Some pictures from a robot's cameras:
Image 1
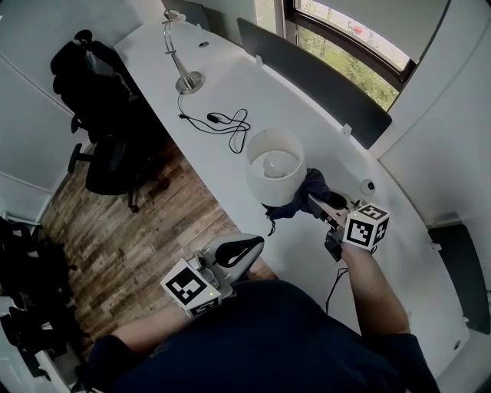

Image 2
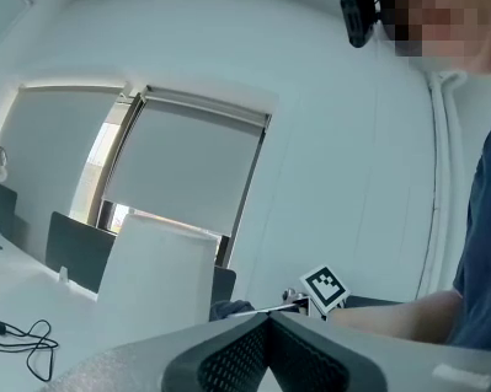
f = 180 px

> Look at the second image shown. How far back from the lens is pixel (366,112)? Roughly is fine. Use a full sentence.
Pixel (366,112) is at a depth of 87cm.
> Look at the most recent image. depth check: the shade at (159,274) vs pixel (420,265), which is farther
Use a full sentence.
Measured from the camera, the farther of the shade at (159,274) and pixel (420,265) is pixel (420,265).
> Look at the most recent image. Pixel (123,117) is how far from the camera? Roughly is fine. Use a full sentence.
The z-distance from the camera to pixel (123,117) is 104cm.
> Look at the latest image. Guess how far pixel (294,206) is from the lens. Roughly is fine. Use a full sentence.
The distance from the camera to pixel (294,206) is 75cm.
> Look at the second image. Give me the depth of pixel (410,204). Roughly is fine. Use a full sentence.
The estimated depth of pixel (410,204) from the camera is 79cm.
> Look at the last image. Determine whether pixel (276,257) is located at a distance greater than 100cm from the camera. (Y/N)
N
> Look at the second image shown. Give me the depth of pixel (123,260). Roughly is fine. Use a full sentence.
The estimated depth of pixel (123,260) from the camera is 18cm.
